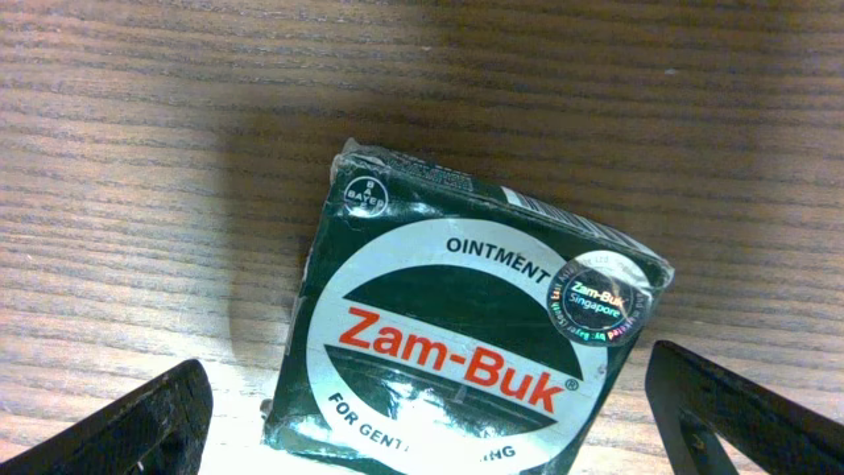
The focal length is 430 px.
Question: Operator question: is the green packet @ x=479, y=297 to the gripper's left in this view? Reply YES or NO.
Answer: NO

